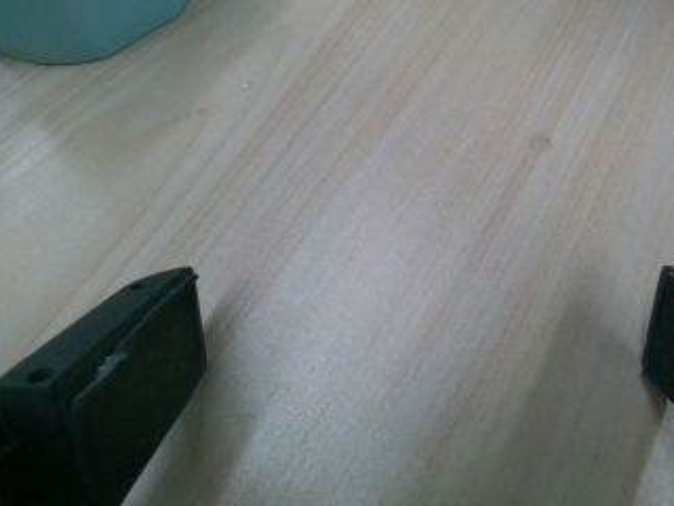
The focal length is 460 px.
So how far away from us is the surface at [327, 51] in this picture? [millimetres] It's roughly 144 mm from the lens.
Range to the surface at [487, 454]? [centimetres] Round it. Looks like 9 cm.
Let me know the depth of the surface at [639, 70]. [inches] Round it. Estimated at 5 in.
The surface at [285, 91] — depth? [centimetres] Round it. It's roughly 14 cm from the lens.
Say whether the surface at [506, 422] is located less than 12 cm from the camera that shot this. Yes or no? yes
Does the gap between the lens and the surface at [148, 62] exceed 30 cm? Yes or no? no
